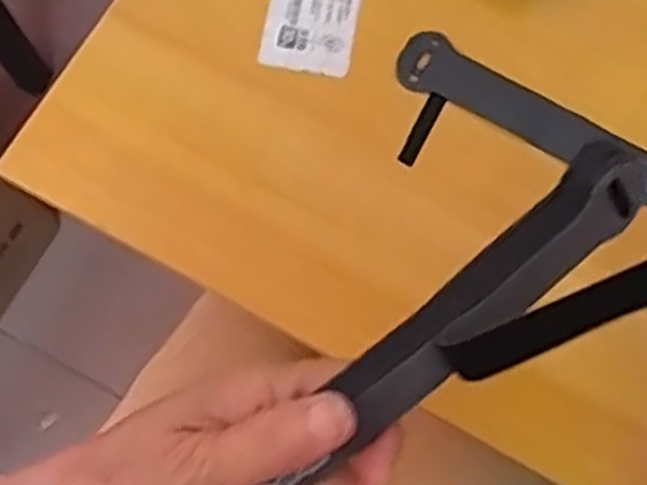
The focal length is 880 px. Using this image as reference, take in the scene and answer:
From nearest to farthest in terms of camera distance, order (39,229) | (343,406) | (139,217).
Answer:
(343,406), (139,217), (39,229)

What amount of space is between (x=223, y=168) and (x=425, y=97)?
11.4 cm

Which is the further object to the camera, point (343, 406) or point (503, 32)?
point (503, 32)

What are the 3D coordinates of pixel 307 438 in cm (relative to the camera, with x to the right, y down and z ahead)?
(-0.5, 5.8, 26.9)

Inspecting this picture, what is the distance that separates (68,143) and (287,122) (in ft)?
0.38

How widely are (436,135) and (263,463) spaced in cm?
24.2

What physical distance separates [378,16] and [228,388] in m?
0.27

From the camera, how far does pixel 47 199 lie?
1.519 feet

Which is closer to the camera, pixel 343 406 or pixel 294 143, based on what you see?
pixel 343 406

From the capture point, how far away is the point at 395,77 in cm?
47.1

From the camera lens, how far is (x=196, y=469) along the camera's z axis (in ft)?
0.89

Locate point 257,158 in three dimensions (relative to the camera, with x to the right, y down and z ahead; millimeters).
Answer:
(-35, -45, 463)

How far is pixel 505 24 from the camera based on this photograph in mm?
473

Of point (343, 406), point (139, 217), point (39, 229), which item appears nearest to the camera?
point (343, 406)

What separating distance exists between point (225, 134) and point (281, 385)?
0.681 feet

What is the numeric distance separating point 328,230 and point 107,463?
21.4 centimetres

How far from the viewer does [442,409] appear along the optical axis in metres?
0.49

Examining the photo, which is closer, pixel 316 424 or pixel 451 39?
pixel 316 424

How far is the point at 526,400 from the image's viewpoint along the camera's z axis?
478mm

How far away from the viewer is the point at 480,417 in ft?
1.59

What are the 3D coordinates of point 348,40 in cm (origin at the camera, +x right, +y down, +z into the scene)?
(1.4, -11.1, 47.8)

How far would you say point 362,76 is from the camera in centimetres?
47.2

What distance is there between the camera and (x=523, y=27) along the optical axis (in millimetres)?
472
